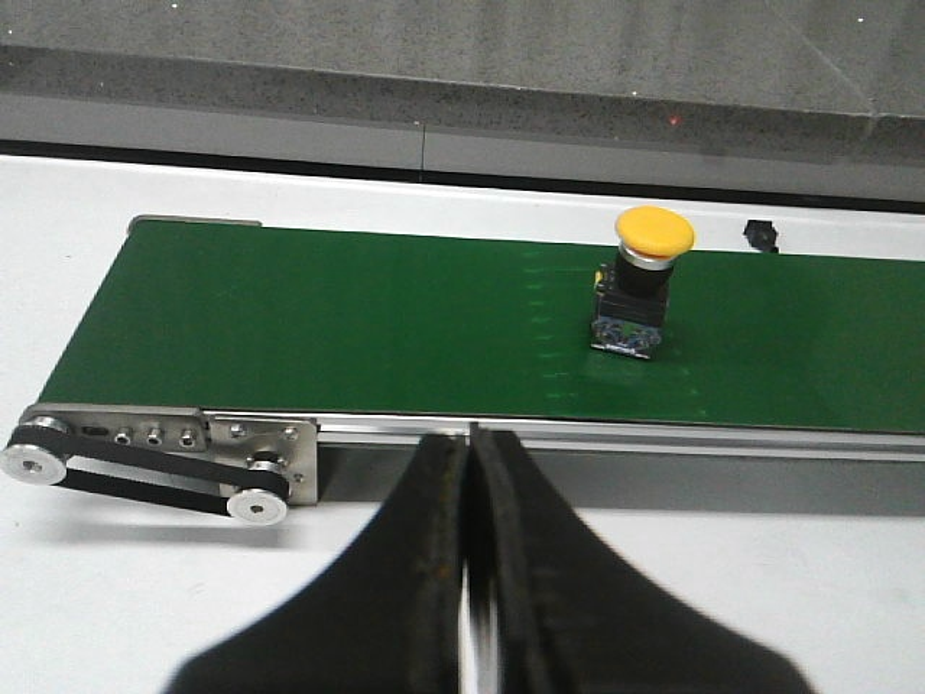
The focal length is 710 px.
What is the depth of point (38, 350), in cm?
44.2
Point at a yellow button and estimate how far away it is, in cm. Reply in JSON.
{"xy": [654, 230], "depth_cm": 34.2}
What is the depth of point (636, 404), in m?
0.359
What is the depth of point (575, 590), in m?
0.071
